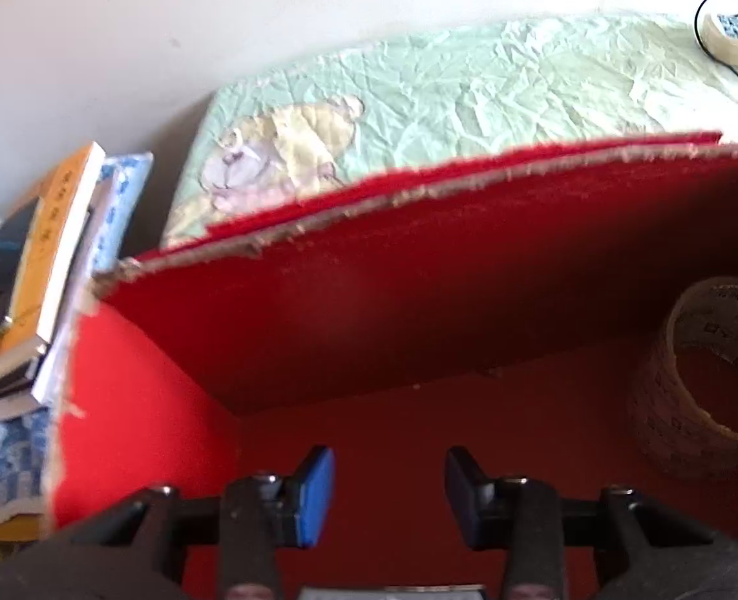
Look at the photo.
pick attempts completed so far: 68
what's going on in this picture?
a black two-fingered gripper is reaching into an open red box with a roll-shaped ring inside, next to some books and a crinkled light green sheet.
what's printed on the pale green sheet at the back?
it has a cartoon bear-like animal on it.
Please compute the straight-line distance between the green bedsheet at (508, 84) and the spot at (160, 56). Measure in cm. Tell me briefly.
They're about 38.4 cm apart.
In this photo, does the green bedsheet at (508, 84) lie less than 80 cm from the point the shot was taken from? True or false?
True.
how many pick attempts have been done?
68 pick attempts have been done so far.
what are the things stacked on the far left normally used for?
they're books, so they're for reading.
